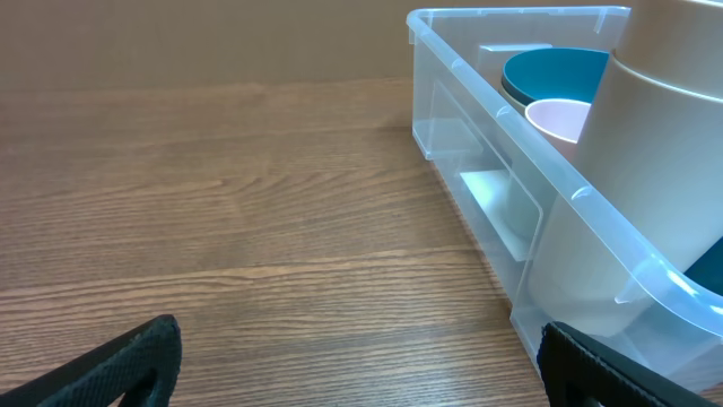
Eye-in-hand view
Need depth of the spot at pixel [354, 352] from the camera. Answer in cm. Use a full sentence.
From where the picture was taken, the spot at pixel [354, 352] is about 24.7cm away.

How far off is the spot at pixel [660, 174] from the spot at pixel [207, 292] (cm)? Use a full sentence.
Between the spot at pixel [207, 292] and the spot at pixel [660, 174], the distance is 29.1cm.

How far away from the viewer does the spot at pixel [207, 292] sit (cm)? Use a full sentence.
The distance from the camera to the spot at pixel [207, 292] is 28.0cm.

Determine whether the spot at pixel [354, 254] is positioned farther from the camera than the spot at pixel [416, 136].
No

